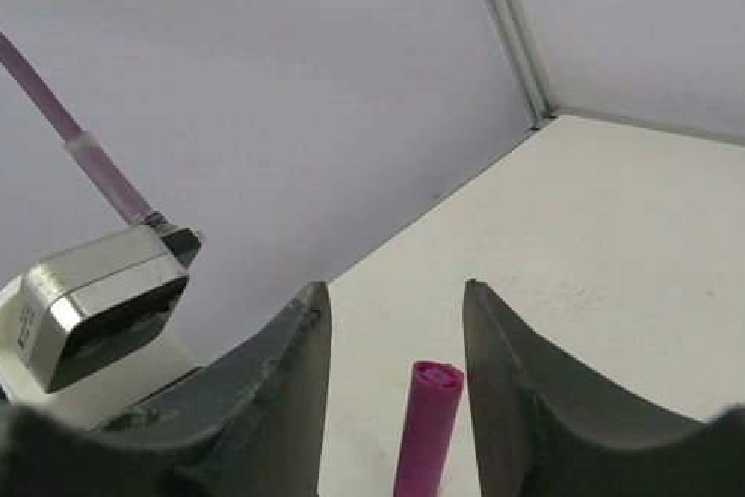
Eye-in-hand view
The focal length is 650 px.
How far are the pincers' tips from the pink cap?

0.022 m

